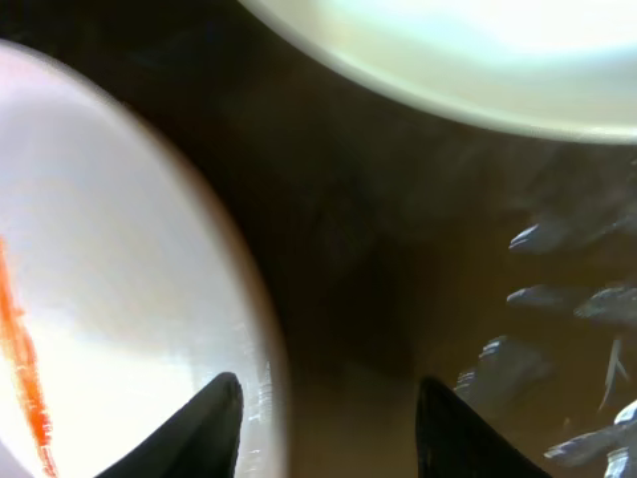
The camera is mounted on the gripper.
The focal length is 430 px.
As the crow flies, the spot at pixel <106, 379> to the tray at <437, 227> is 5 inches.
The camera's distance to the tray at <437, 227> comes out to 4 inches.
The spot at pixel <227, 32> and the spot at pixel <530, 113> sit about 3 inches from each other.
